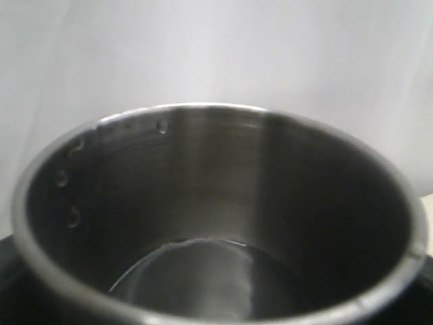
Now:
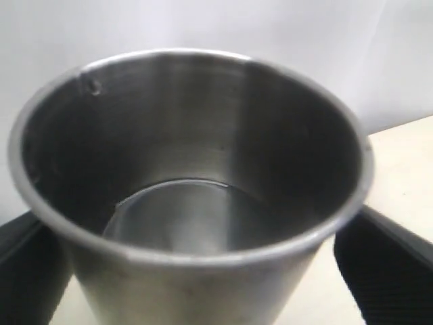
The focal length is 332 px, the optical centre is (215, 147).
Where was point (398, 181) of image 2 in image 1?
out of view
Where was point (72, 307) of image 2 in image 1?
out of view
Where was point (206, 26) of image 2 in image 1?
[249, 98]
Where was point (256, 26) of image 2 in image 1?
[296, 99]
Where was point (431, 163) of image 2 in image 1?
out of view
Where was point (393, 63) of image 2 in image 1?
[425, 134]
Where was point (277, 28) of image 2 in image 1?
[316, 100]
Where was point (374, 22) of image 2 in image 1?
[406, 94]
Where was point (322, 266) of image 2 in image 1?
out of view
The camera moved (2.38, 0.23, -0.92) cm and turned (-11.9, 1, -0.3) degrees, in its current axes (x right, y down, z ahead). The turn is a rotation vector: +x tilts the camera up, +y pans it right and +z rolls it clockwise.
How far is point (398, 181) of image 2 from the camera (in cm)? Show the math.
Same point in image 1: out of view, so can't triangulate
Estimated depth ≈ 29.6 cm
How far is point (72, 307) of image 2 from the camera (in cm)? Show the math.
Same point in image 1: out of view, so can't triangulate
Estimated depth ≈ 19.3 cm
